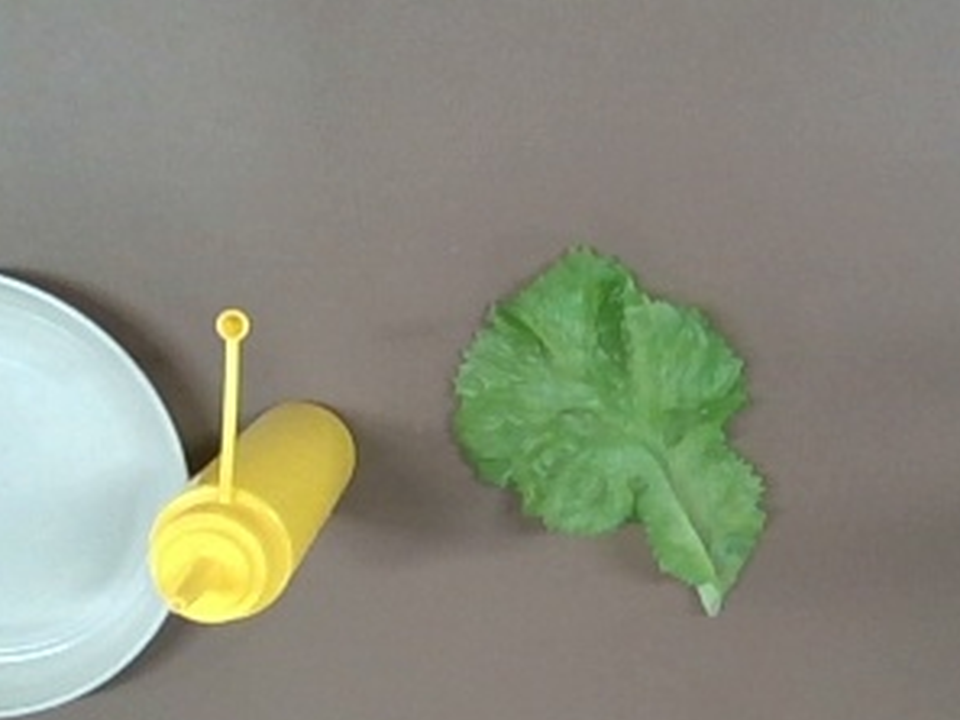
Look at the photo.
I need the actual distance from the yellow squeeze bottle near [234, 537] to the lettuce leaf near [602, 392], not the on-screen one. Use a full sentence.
In the real scene, the yellow squeeze bottle near [234, 537] and the lettuce leaf near [602, 392] are separated by 187 millimeters, point to point.
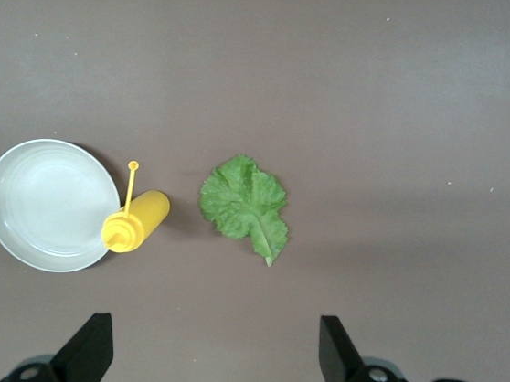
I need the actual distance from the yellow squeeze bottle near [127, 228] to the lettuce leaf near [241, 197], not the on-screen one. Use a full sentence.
In the real scene, the yellow squeeze bottle near [127, 228] and the lettuce leaf near [241, 197] are separated by 184 millimeters, point to point.
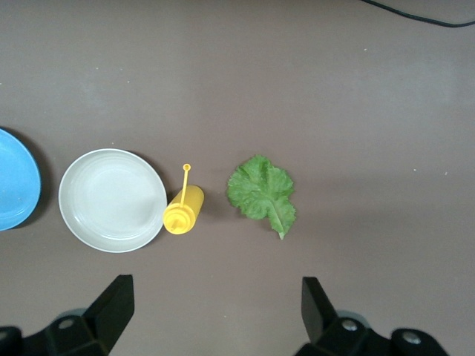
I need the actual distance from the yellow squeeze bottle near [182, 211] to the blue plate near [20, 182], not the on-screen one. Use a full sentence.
In the real scene, the yellow squeeze bottle near [182, 211] and the blue plate near [20, 182] are separated by 347 millimeters, point to point.
